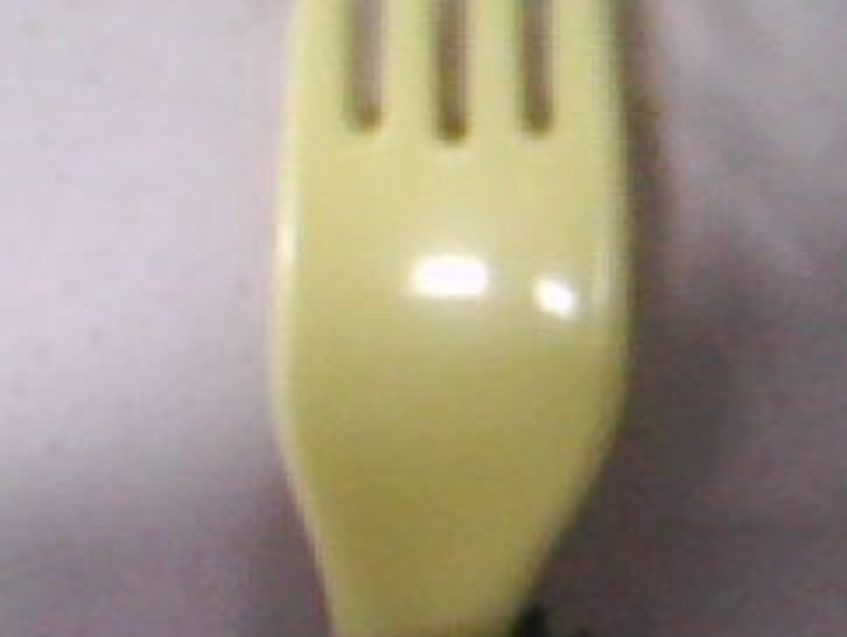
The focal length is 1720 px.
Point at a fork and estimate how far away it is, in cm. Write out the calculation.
Pixel: (449, 232)
Endpoints: (295, 483), (589, 483)
Size in the image = 589 - 295 = 294 px
Real size: about 1.9 cm
Depth = focal length * real size / size in the image = 1720 * 1.9 / 294 = 11.1 cm
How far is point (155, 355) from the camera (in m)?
0.130
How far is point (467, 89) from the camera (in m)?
0.117
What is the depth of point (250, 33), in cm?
12.6
